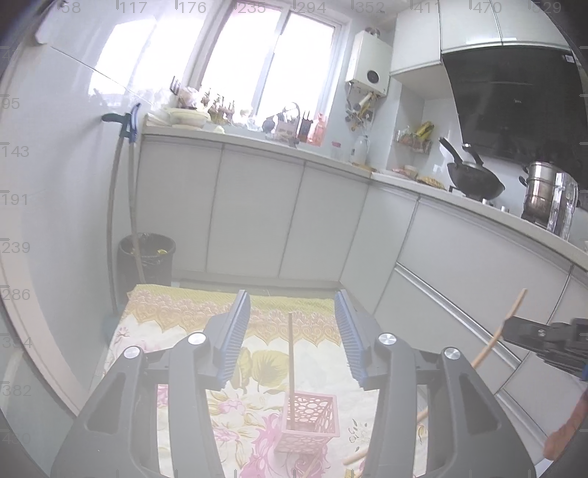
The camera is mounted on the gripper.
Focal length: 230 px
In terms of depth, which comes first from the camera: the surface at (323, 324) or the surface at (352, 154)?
surface at (323, 324)

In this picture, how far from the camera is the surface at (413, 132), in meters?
1.402

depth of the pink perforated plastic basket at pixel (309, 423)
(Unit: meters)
0.294

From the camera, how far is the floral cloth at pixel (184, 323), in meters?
0.446

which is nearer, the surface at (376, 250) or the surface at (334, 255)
surface at (376, 250)

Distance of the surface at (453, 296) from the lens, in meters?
0.656

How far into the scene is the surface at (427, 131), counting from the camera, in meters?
1.319

